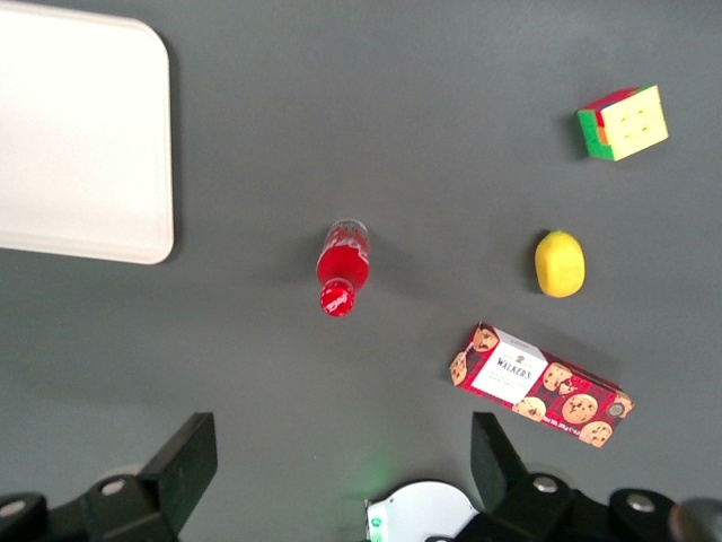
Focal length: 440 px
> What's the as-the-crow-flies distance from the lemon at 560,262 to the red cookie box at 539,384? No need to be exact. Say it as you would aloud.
One hundred seventy-one millimetres
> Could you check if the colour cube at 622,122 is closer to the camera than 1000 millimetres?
Yes
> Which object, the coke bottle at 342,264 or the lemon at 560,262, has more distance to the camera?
The lemon
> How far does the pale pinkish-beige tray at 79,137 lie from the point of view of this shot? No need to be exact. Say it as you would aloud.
Four hundred eighty-nine millimetres
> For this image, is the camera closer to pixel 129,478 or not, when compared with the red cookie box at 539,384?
Yes
